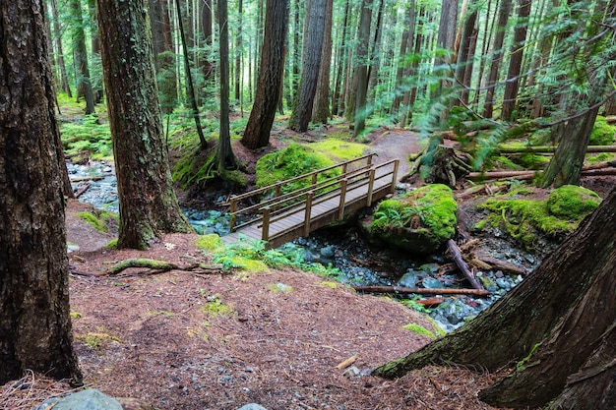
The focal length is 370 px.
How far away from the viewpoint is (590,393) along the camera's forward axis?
1.70 m

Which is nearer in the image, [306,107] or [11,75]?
[11,75]

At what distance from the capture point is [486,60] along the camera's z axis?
2260mm

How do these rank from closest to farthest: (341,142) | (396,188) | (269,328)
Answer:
(269,328), (396,188), (341,142)

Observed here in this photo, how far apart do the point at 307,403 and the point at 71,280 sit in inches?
128

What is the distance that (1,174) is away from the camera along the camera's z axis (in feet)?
5.90

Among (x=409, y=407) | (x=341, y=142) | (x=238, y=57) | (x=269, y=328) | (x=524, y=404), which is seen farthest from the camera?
(x=238, y=57)

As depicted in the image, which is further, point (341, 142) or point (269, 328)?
point (341, 142)

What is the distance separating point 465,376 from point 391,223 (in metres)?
6.78

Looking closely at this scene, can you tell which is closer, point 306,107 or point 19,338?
point 19,338

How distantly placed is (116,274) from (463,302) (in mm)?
6094

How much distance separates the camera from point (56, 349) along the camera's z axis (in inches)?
85.2

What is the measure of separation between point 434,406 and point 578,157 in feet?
28.2

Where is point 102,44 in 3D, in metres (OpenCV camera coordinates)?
(-2.94, -2.30, 5.34)

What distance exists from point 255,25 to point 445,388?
28.1 meters

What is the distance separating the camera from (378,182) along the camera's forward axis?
11.6 m

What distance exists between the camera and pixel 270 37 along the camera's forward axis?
1174 cm

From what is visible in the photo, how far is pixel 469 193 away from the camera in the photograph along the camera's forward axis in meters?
10.6

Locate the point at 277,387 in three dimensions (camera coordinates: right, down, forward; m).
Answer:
(-0.25, 1.51, 3.08)

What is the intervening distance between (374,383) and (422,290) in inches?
189

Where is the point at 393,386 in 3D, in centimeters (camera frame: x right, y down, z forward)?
(69, 147, 300)

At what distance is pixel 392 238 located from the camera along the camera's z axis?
30.4ft

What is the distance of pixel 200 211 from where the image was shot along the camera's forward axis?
1095cm
